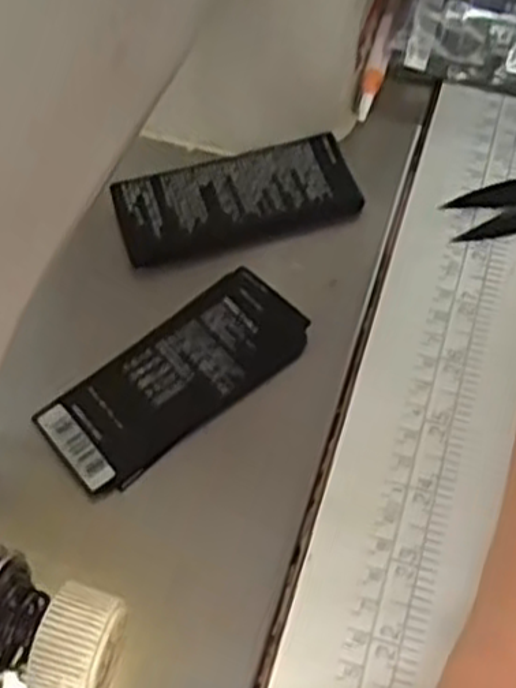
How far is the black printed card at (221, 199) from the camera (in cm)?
37.0
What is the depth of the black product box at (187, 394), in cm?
33.3
